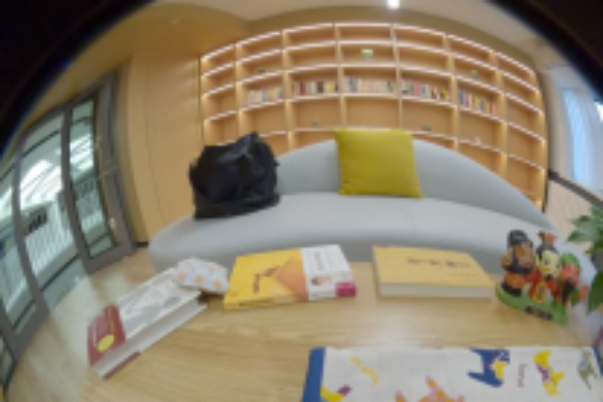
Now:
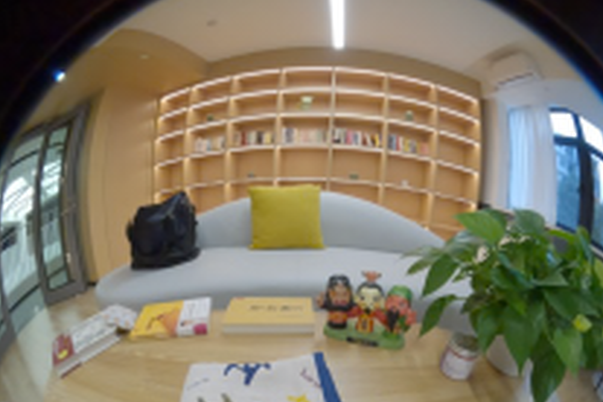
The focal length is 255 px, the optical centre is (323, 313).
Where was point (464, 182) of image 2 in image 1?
[532, 147]
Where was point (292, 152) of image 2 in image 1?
[358, 102]
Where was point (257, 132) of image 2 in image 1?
[317, 82]
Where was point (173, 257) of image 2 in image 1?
[249, 203]
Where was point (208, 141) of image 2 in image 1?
[262, 92]
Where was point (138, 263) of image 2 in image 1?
[203, 212]
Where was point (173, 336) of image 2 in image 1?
[301, 300]
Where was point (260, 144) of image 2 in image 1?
[322, 93]
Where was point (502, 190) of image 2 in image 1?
[567, 161]
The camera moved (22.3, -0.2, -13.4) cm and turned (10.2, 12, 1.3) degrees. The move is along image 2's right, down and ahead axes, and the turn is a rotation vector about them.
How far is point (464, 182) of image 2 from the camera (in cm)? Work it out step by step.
In image 1: (532, 147)
Lens distortion: too large to triangulate
Estimated depth ≈ 245.8 cm
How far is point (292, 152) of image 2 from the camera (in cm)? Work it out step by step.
In image 1: (358, 102)
Lens distortion: too large to triangulate
Estimated depth ≈ 238.6 cm
